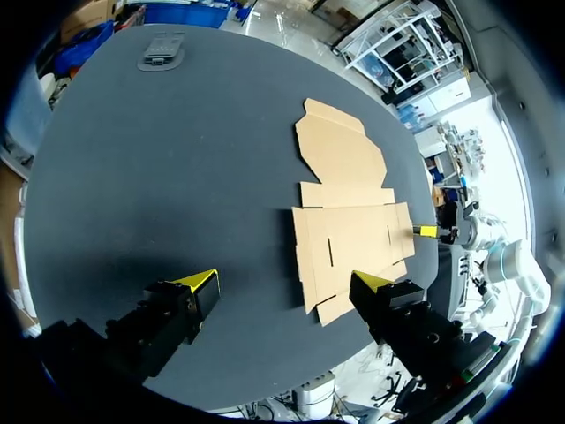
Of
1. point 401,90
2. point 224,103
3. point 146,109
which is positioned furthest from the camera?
point 401,90

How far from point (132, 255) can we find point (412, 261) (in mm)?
604

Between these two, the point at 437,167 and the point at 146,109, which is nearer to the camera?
the point at 146,109

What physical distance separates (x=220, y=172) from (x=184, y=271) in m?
0.121

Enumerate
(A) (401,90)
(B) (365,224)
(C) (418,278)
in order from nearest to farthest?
(B) (365,224), (C) (418,278), (A) (401,90)

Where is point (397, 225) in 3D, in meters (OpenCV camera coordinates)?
(0.278, 0.045, 0.395)

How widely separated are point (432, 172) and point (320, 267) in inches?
161.55

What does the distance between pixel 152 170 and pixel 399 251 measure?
1.640 ft

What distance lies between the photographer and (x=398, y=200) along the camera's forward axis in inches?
16.82

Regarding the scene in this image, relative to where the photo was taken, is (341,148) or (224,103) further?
(341,148)

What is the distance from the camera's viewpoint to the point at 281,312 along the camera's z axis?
0.211 meters

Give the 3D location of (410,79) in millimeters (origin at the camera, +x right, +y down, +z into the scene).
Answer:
(2295, -2321, 2173)

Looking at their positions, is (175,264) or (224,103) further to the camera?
(224,103)

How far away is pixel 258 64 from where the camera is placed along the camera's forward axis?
0.283 meters

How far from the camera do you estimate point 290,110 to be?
29.2 centimetres

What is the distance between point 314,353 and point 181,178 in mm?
307

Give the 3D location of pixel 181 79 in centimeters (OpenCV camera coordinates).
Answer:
(-15.5, -19.2, 20.1)

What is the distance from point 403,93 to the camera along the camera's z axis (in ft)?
8.479

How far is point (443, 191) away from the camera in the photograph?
9.651 feet

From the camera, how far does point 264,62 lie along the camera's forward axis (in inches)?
11.53

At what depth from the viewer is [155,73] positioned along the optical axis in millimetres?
179

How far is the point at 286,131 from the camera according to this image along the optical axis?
0.910 ft

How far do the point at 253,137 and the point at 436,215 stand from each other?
13.821 feet
